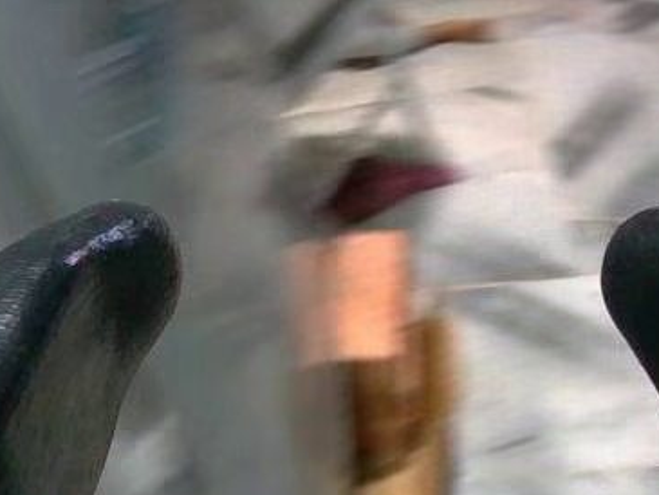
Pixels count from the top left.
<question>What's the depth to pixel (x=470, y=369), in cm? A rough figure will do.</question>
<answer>100 cm</answer>
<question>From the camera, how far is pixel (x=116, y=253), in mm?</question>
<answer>84 mm</answer>
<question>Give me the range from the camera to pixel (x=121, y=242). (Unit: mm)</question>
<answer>86 mm</answer>
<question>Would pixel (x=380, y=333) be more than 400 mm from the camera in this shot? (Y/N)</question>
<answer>Y</answer>
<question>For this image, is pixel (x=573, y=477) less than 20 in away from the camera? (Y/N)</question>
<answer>N</answer>
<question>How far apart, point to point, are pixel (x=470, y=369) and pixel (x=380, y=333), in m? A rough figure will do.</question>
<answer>0.22 m</answer>
